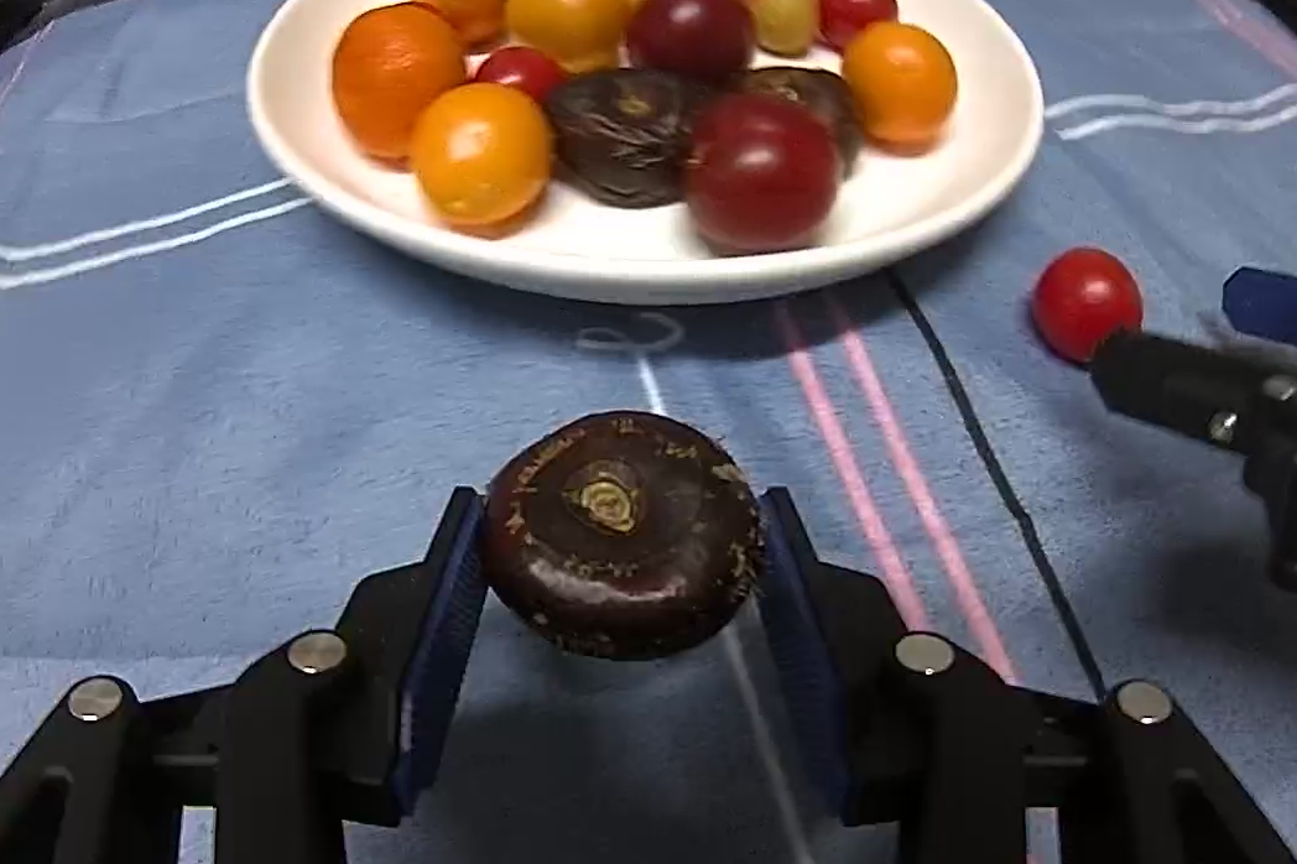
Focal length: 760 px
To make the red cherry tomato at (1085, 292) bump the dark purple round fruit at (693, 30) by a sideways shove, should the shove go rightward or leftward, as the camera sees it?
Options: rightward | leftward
leftward
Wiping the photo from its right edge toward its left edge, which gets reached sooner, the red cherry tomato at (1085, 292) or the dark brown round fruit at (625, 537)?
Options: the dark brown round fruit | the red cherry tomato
the red cherry tomato
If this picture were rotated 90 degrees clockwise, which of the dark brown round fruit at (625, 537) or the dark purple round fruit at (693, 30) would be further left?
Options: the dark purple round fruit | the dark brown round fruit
the dark brown round fruit
